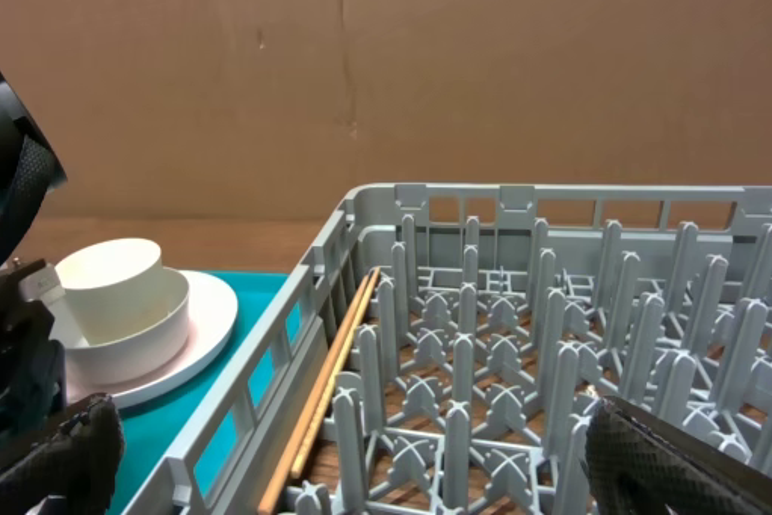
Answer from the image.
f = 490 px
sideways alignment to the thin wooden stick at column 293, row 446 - left by 3.5 centimeters
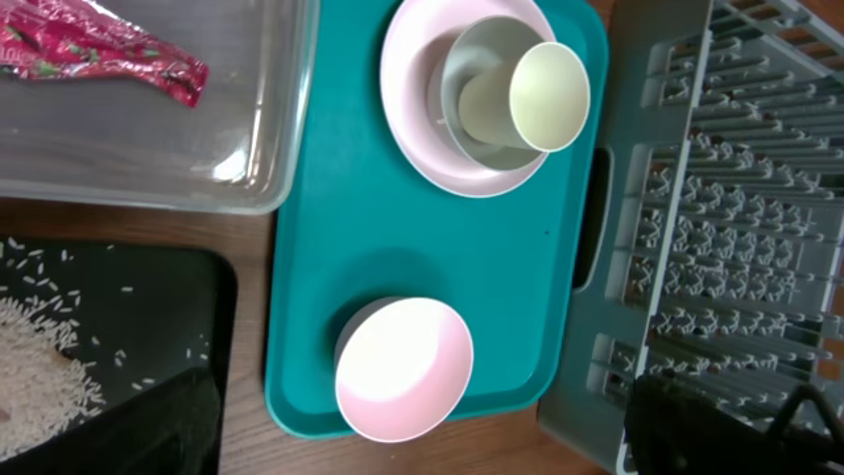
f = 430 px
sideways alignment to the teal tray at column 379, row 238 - left by 3.8 centimeters
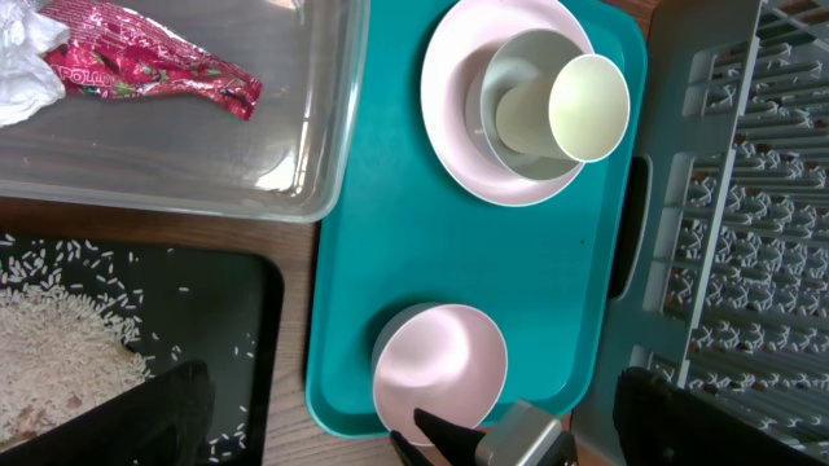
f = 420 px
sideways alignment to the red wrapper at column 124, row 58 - left by 17.2 centimeters
